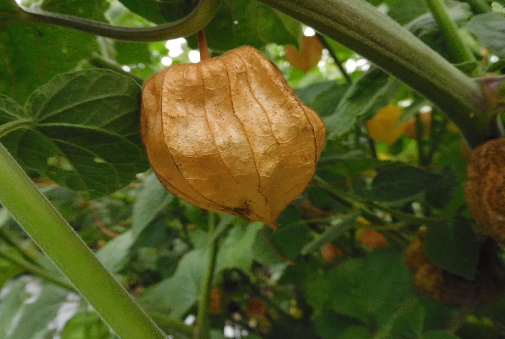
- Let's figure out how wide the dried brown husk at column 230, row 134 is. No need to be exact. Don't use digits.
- Three centimetres
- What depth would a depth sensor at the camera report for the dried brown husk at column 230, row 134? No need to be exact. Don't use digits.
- Twelve centimetres
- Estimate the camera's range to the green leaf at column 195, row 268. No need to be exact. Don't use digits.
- Twenty-one centimetres
